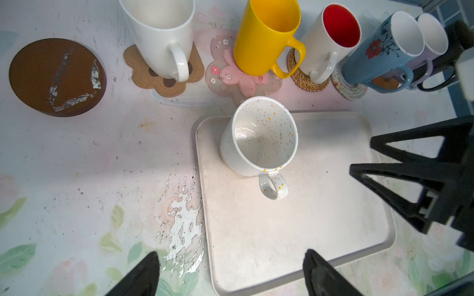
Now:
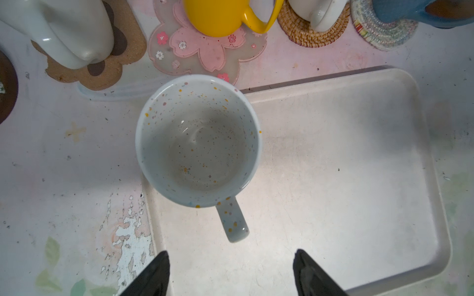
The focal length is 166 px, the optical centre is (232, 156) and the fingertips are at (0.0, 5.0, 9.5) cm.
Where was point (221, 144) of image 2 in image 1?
[253, 145]
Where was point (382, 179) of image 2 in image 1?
[353, 181]
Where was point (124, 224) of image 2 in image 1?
[178, 198]
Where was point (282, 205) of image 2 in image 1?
[291, 193]
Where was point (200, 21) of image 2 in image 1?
[243, 63]
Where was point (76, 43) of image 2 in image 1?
[173, 65]
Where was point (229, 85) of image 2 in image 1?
[281, 104]
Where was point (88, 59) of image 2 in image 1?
[173, 76]
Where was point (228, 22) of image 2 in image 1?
[261, 67]
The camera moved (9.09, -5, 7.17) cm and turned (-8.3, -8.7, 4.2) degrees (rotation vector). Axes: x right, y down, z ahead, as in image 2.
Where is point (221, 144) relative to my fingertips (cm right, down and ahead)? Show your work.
Same point in image 1: (253, 145)
Lens distortion: small
With the camera's turn undone = (253, 145) rotated by (8.3, 8.7, -4.2) degrees = (278, 117)
Disparity in x = 278 − 221 = 57 px
Pixels from centre = 278 − 232 = 46 px
Depth = (focal length × move right − pixels from centre × move ahead) / disparity = (166 × 9.09 − 46 × 7.17) / 57 = (1508.94 − 329.82) / 57 = 1179.12 / 57 = 20.7 cm
Right of the camera = (x − centre x) × depth / focal length = (221 − 232) × 20.7 / 166 = -1.4 cm
Down from the camera = (y − centre y) × depth / focal length = (144 − 156) × 20.7 / 166 = -1.5 cm
Offset = (right, down, depth) − fingertips = (-1.4, -1.5, 20.7) − (0.0, 5.0, 9.5) = (-1.4, -6.5, 11.2) cm
Between the fingers? no
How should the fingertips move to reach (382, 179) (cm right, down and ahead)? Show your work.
Same point in image 1: (353, 181)
Lens distortion: small
With the camera's turn undone = (353, 181) rotated by (8.3, 8.7, -4.2) degrees = (396, 147)
Disparity in y = 147 − 179 = -32 px
Pixels from centre = 147 − 156 = -9 px
Depth = (focal length × move down − pixels from centre × move ahead) / disparity = (166 × (-5) − (-9) × 7.17) / (-32) = (-830 − (-64.53)) / (-32) = -765.47 / (-32) = 23.9 cm
Right of the camera ≈ 21.7 cm
Down from the camera ≈ 3.1 cm
Offset = (right, down, depth) − fingertips = (21.7, 3.1, 23.9) − (0.0, 5.0, 9.5) = (21.7, -1.9, 14.4) cm
Between the fingers? no
